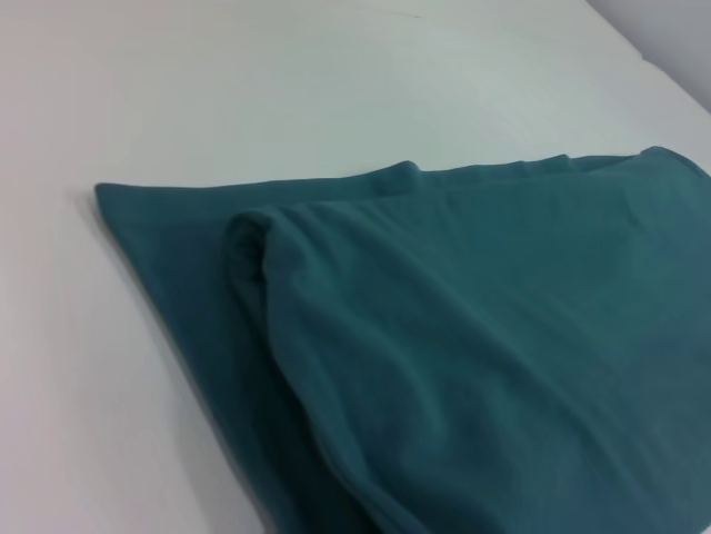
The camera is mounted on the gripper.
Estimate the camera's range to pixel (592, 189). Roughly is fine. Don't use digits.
forty-five centimetres

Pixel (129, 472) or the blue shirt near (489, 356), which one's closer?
pixel (129, 472)

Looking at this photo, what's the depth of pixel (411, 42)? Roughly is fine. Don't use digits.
fifty-five centimetres

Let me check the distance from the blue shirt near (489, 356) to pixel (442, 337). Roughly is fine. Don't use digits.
two centimetres

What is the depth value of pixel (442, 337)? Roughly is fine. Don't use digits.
twenty-six centimetres

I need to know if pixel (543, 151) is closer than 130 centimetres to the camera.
yes

